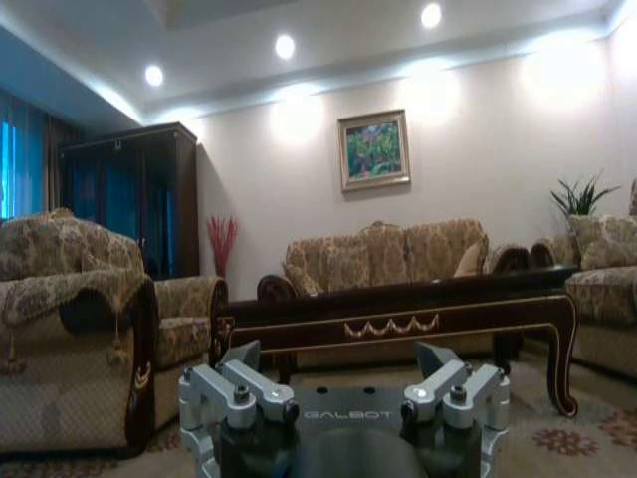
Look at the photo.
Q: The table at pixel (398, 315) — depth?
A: Roughly 1.54 metres.
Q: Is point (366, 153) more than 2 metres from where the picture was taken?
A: Yes.
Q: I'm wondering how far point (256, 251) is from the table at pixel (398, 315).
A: Roughly 2.52 metres.
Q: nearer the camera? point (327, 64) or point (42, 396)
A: Point (42, 396).
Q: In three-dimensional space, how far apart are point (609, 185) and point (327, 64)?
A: Roughly 3.14 metres.
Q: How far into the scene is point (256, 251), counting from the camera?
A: Roughly 3.78 metres.
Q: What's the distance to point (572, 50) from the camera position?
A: Roughly 3.45 metres.
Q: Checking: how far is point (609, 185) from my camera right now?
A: Roughly 3.29 metres.
